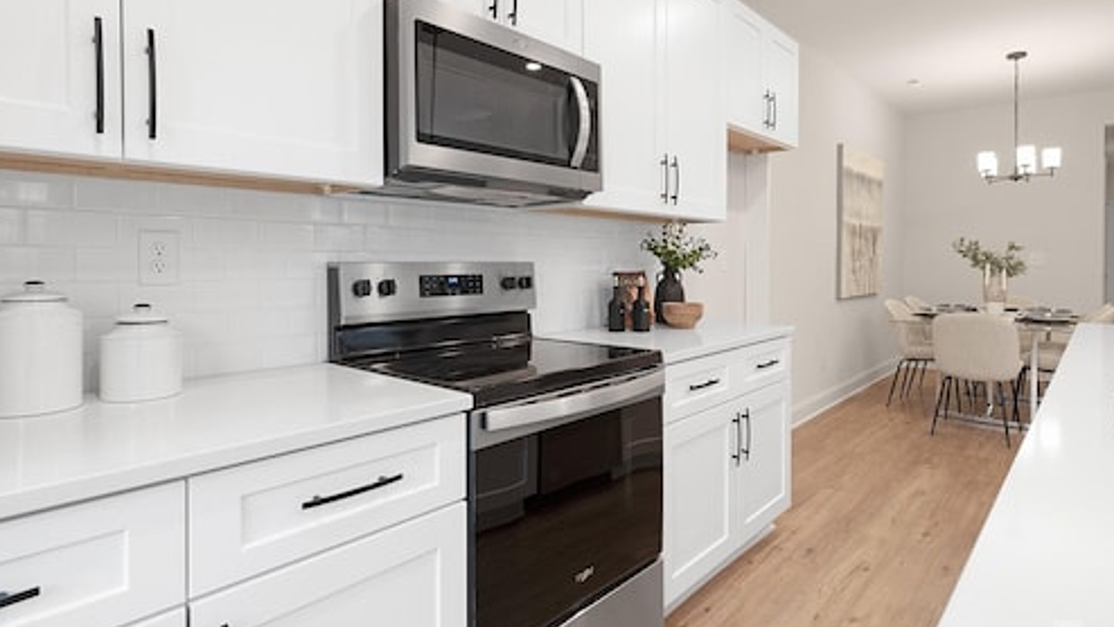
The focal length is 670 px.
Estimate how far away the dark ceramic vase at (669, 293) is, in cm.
283.6
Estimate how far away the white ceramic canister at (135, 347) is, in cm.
131.6
